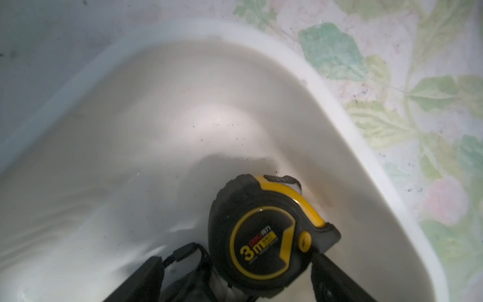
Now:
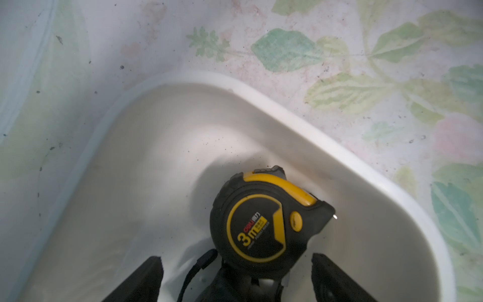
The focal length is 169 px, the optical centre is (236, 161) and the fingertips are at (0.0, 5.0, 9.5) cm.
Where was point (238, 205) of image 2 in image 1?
[249, 215]
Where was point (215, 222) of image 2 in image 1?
[219, 229]
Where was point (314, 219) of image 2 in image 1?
[321, 242]
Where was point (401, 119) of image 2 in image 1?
[410, 167]
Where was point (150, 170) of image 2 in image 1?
[143, 135]
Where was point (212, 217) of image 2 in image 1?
[215, 222]
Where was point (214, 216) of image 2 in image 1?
[218, 222]
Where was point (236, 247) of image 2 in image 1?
[237, 260]
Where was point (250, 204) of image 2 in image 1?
[263, 216]
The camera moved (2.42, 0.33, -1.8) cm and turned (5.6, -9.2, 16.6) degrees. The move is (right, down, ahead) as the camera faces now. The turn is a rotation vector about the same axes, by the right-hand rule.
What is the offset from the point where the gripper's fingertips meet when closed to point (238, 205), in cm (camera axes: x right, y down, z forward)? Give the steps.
In image 1: (249, 215)
Lens distortion: small
With the camera's turn undone = (249, 215) rotated by (-5.6, 9.2, -16.6) degrees = (296, 225)
Parallax in x = 296 - 238 = 58 px
Pixels from centre = 296 - 236 = 60 px
Depth = (focal length * move right - pixels from centre * move ahead) / parallax = (169 * 2.42 - 60 * (-1.8)) / 58 = (408.98 - (-108)) / 58 = 516.98 / 58 = 8.9 cm
Right of the camera = (x - centre x) * depth / focal length = (238 - 236) * 8.9 / 169 = 0.1 cm
Down from the camera = (y - centre y) * depth / focal length = (205 - 161) * 8.9 / 169 = 2.3 cm
From the fingertips = (right, down, depth) - fingertips = (0.1, 2.3, 8.9) - (0.0, 5.0, 9.5) = (0.1, -2.7, -0.6) cm
Would the fingertips close on that exact spot? no
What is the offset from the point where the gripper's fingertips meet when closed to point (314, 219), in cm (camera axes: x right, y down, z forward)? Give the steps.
In image 1: (321, 242)
Lens distortion: small
With the camera's turn undone = (321, 242) rotated by (-5.6, 9.2, -16.6) degrees = (390, 237)
Parallax in x = 390 - 314 = 76 px
Pixels from centre = 390 - 236 = 154 px
Depth = (focal length * move right - pixels from centre * move ahead) / parallax = (169 * 2.42 - 154 * (-1.8)) / 76 = (408.98 - (-277.2)) / 76 = 686.18 / 76 = 9.0 cm
Right of the camera ≈ 4.2 cm
Down from the camera ≈ 2.9 cm
From the fingertips = (right, down, depth) - fingertips = (4.2, 2.9, 9.0) - (0.0, 5.0, 9.5) = (4.2, -2.1, -0.5) cm
Would the fingertips close on that exact spot? no
